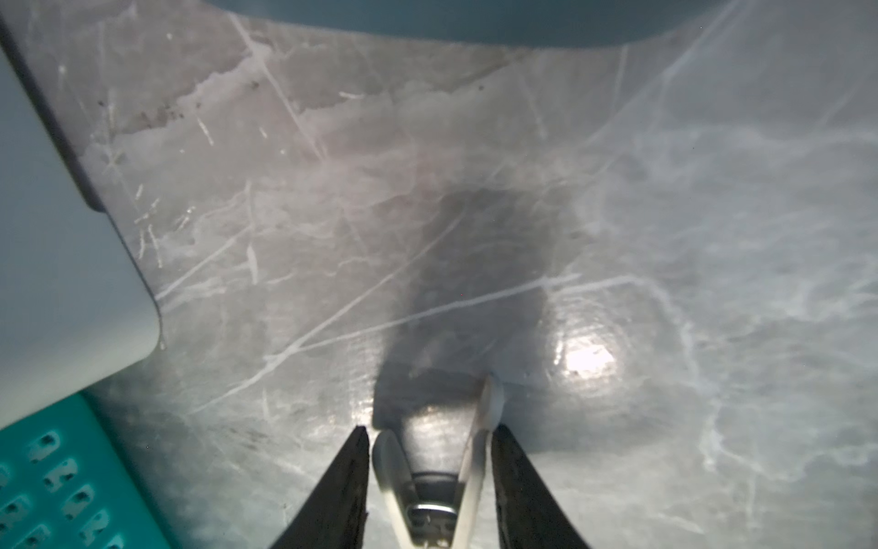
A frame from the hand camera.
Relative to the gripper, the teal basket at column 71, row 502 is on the left.
